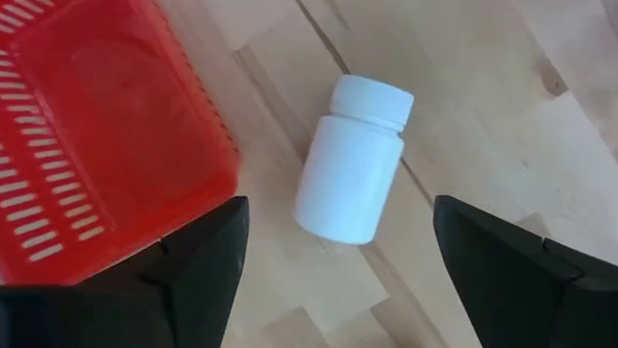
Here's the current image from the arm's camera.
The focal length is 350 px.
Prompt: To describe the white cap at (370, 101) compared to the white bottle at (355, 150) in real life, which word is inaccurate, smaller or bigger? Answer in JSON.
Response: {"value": "bigger"}

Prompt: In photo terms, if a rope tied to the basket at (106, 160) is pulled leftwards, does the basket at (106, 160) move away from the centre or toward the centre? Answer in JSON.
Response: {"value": "away from the centre"}

